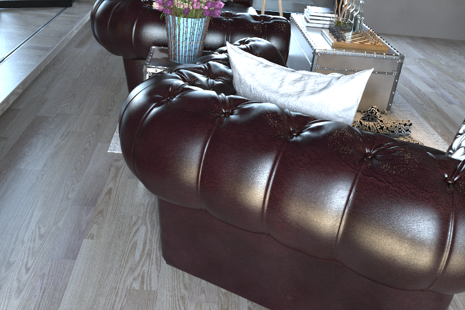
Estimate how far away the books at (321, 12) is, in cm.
447.8
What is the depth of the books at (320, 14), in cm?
449.2
